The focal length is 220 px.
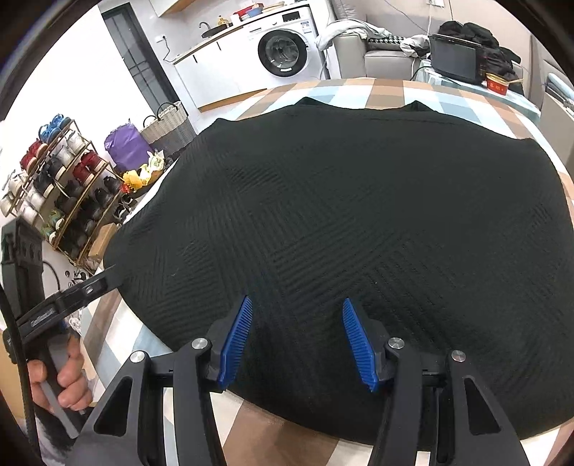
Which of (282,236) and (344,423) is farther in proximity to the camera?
(282,236)

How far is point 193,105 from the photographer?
232.5cm

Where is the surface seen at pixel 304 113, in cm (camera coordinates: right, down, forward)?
(1.1, -18.9, 26.6)

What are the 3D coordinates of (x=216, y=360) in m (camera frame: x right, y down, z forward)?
(-0.029, 0.040, 0.068)

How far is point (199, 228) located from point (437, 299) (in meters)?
0.198

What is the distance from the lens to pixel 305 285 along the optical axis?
0.473 feet

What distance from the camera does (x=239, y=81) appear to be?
1972 mm

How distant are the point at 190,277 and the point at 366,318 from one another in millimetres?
143

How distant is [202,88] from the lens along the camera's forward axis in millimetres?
2104

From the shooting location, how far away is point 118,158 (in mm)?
1084

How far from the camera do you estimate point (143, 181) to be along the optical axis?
74.5 centimetres

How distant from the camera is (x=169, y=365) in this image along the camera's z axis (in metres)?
0.064

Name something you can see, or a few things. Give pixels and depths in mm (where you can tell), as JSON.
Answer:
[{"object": "shoe rack", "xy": [58, 184]}, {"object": "sink", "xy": [215, 32]}, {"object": "woven basket", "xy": [166, 127], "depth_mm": 1207}, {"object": "grey sofa", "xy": [380, 53]}, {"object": "white washing machine", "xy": [283, 50]}]

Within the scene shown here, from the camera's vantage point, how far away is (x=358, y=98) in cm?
32.5

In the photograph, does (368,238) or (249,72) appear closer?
(368,238)

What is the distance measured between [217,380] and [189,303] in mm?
112

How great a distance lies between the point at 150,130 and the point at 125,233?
151.8 cm

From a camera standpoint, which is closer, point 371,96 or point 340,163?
point 340,163
